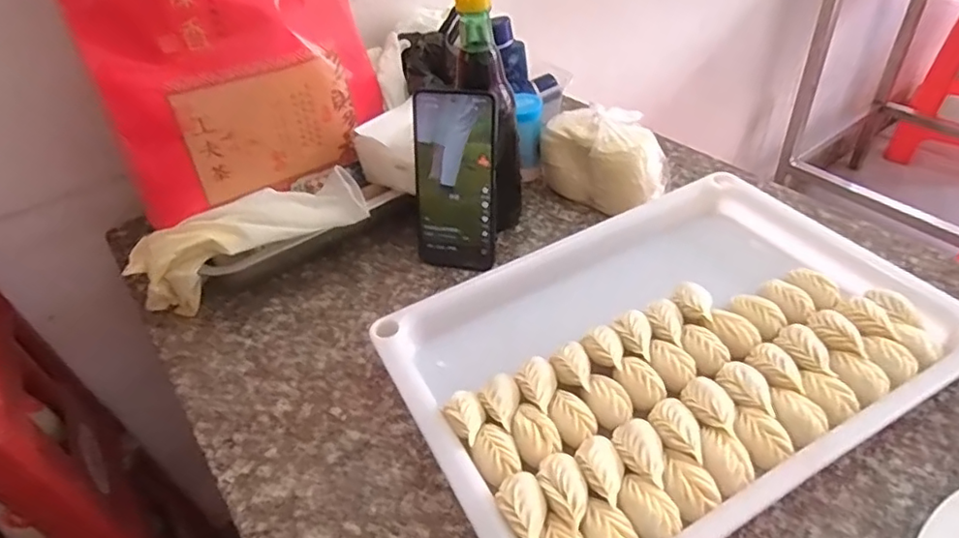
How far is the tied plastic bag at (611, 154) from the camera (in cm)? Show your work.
Edge pixels: (540, 159), (666, 159)
Actual size across the line of sight: about 13.2 cm
Size in pixels = 666 - 540 = 126 px
Focal length: about 580 px
Distance = focal length * actual size / size in pixels = 580 * 13.2 / 126 = 60.8 cm
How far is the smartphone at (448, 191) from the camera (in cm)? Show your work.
Edge pixels: (454, 90), (454, 268)
Actual size across the line of sight: about 16.4 cm
Size in pixels = 268 - 90 = 178 px
Distance = focal length * actual size / size in pixels = 580 * 16.4 / 178 = 53.4 cm
